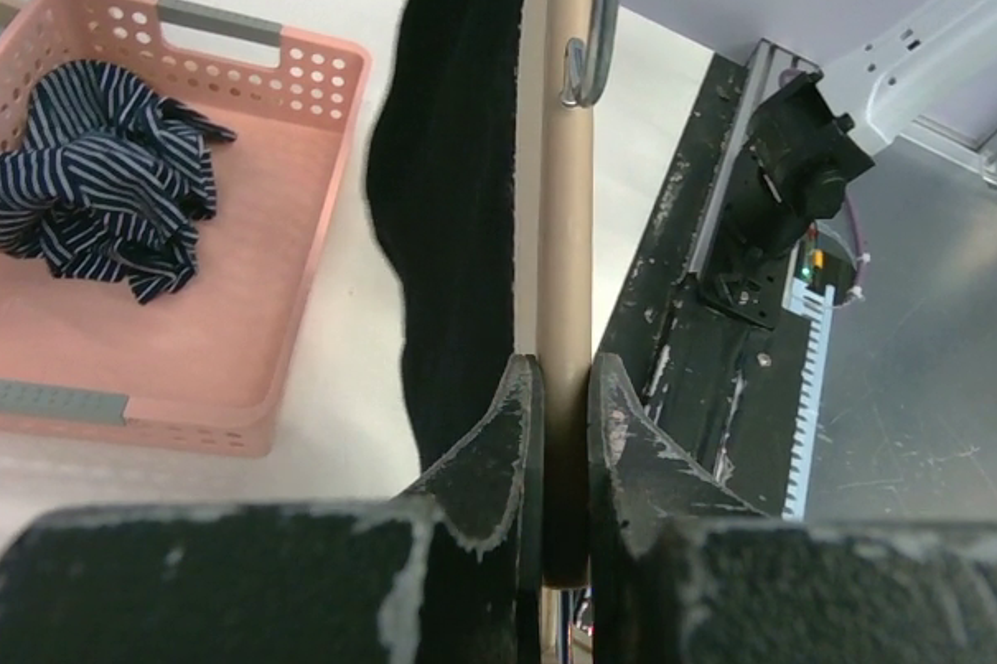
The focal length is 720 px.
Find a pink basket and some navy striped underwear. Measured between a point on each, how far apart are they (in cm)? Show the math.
Pink basket: pixel (12, 350), depth ≈ 40.2 cm
Navy striped underwear: pixel (89, 201), depth ≈ 38.4 cm
Difference in the image plane ≈ 10.1 cm
Depth difference = 40.2 - 38.4 = 1.8 cm
Distance = sqrt(difference in the image plane^2 + depth difference^2) = sqrt(10.1^2 + 1.8^2) = 10.3 cm
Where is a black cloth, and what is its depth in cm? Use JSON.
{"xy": [439, 168], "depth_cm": 22.9}
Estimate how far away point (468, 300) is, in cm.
21.0
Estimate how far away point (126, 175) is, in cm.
38.8
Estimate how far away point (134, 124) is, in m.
0.452
